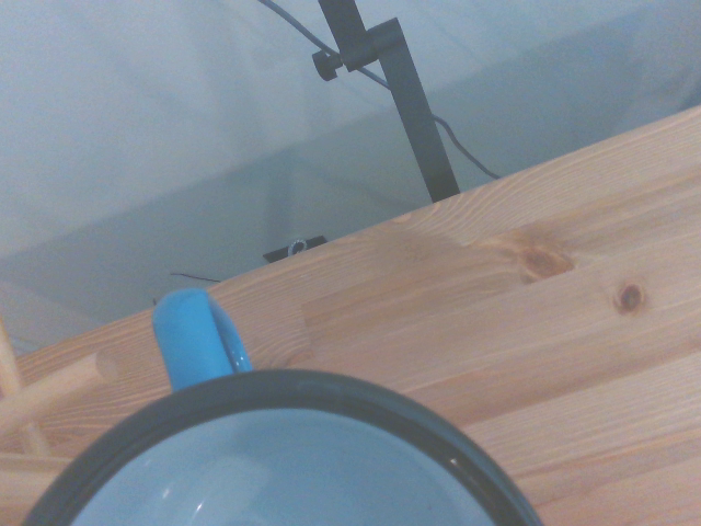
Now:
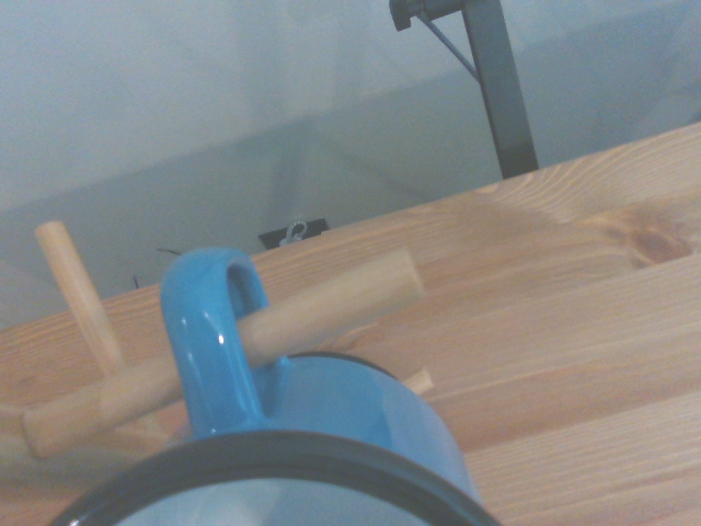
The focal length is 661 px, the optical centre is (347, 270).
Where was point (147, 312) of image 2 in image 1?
[118, 342]
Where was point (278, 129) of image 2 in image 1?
[263, 160]
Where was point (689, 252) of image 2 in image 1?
[572, 267]
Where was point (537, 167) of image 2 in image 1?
[456, 192]
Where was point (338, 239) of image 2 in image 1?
[276, 270]
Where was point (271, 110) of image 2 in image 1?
[252, 144]
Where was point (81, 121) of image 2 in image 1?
[82, 167]
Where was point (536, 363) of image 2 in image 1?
[439, 371]
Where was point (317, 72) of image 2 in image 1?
[288, 108]
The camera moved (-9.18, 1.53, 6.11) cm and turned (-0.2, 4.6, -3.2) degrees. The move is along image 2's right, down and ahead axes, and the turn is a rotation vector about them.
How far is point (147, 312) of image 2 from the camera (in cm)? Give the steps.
Same point in image 1: (118, 342)
Lens distortion: small
With the camera's turn undone = (118, 342) rotated by (0.2, -4.6, 3.2) degrees = (53, 327)
Disparity in x = 53 - 147 = -94 px
Pixels from centre = 53 - 347 = -294 px
Depth = (focal length * move right - pixels from centre * move ahead) / disparity = (661 * (-9.18) - (-294) * 6.11) / (-94) = (-6067.98 - (-1796.34)) / (-94) = -4271.64 / (-94) = 45.4 cm
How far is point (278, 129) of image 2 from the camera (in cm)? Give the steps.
Same point in image 1: (263, 160)
Lens distortion: small
With the camera's turn undone = (263, 160) rotated by (0.2, -4.6, 3.2) degrees = (215, 150)
Disparity in x = 215 - 278 = -63 px
Pixels from centre = 215 - 347 = -132 px
Depth = (focal length * move right - pixels from centre * move ahead) / disparity = (661 * (-9.18) - (-132) * 6.11) / (-63) = (-6067.98 - (-806.52)) / (-63) = -5261.46 / (-63) = 83.5 cm
